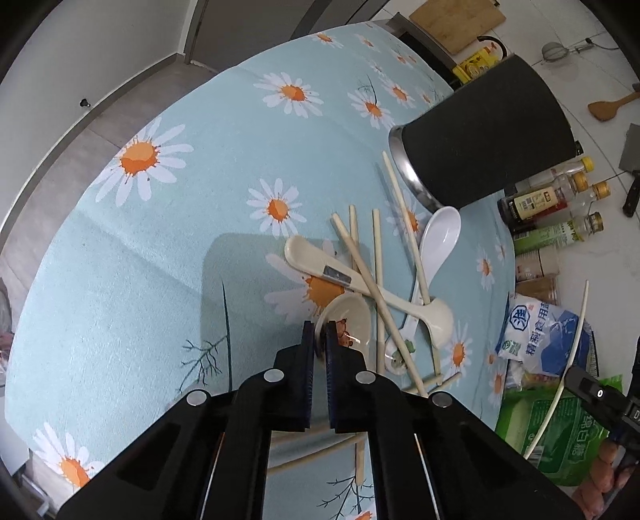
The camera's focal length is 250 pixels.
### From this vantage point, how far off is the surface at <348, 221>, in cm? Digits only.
16.5

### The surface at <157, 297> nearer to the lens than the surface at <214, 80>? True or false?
True.

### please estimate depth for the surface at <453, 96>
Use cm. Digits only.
15.9

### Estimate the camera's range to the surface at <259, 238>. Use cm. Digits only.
13.0

